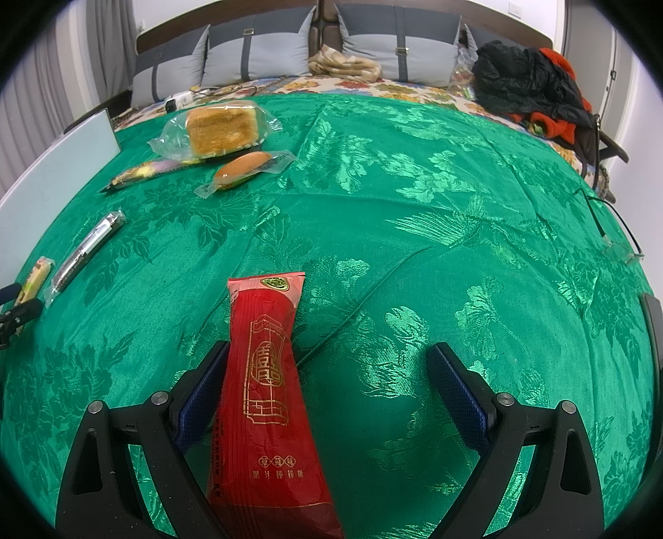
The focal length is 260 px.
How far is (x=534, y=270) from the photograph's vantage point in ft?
0.465

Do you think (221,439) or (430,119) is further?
(430,119)

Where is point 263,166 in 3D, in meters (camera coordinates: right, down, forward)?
(-0.056, -0.094, 0.201)

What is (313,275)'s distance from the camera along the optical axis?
0.142 m

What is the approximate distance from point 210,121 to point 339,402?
0.240 m

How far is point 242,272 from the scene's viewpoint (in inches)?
5.68

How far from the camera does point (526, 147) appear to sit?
0.301 m

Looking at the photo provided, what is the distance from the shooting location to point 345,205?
0.590 feet

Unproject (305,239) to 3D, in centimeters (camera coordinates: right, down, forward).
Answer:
(-1.5, -2.2, 15.9)

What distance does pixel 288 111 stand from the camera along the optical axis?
32.3 centimetres

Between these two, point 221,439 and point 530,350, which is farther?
point 530,350

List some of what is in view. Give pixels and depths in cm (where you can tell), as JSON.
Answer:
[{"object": "red snack packet", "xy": [265, 386], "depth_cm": 7.6}, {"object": "thin black cable", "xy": [595, 216]}]

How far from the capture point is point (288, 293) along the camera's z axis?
0.391 ft

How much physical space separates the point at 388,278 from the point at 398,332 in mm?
33

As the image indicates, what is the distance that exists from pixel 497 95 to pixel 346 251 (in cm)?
105.2

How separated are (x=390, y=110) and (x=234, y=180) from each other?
28.6 centimetres

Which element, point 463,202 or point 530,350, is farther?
point 463,202

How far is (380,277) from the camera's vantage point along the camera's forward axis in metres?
0.141
